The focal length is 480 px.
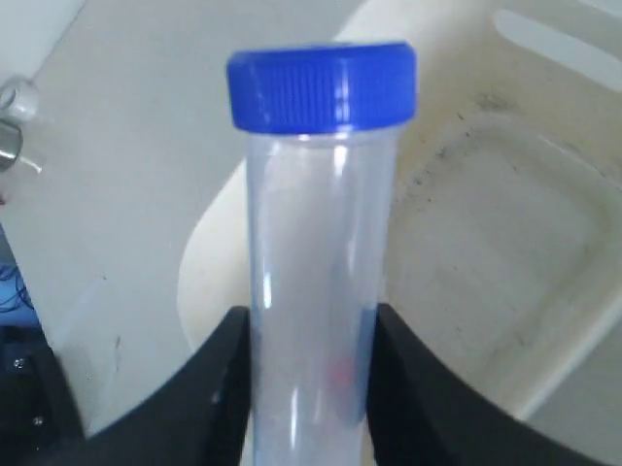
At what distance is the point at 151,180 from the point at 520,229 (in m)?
0.385

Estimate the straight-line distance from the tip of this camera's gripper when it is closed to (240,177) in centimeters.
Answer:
18.0

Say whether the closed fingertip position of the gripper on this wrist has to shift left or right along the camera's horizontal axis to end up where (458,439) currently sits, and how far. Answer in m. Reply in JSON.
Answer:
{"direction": "right", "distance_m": 0.020}

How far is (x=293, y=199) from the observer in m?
0.089

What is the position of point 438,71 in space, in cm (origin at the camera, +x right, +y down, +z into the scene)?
(8.4, -9.2, 31.3)

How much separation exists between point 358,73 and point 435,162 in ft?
0.990

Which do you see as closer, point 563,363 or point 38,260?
point 563,363

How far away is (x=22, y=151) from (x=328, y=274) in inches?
29.11

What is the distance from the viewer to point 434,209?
35.7cm

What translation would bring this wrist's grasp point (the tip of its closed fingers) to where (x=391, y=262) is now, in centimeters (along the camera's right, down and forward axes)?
(6.2, 0.6, 24.3)

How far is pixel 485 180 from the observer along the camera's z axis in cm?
34.5

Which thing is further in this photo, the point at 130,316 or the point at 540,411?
the point at 130,316

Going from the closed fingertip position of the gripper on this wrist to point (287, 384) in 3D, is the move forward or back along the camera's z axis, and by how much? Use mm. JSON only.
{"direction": "back", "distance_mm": 24}

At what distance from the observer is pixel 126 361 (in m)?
0.473

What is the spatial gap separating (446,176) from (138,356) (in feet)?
1.097

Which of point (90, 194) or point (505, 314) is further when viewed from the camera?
point (90, 194)

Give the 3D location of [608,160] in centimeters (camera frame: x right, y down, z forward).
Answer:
(18.0, -3.1, 29.1)

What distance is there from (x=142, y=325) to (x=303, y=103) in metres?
0.451

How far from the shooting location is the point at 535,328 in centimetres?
30.4

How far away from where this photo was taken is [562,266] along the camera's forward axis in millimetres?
306

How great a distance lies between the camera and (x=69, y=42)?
2.348 feet

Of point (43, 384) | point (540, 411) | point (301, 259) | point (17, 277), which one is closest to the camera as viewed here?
point (301, 259)

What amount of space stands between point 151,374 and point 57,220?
0.867ft

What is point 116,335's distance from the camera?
0.492 meters

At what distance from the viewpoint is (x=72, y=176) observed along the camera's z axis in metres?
0.615

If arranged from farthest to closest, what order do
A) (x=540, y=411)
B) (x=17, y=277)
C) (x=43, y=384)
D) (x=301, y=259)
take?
(x=17, y=277)
(x=43, y=384)
(x=540, y=411)
(x=301, y=259)

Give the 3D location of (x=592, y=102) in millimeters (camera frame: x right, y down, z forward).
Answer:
(148, -58, 253)
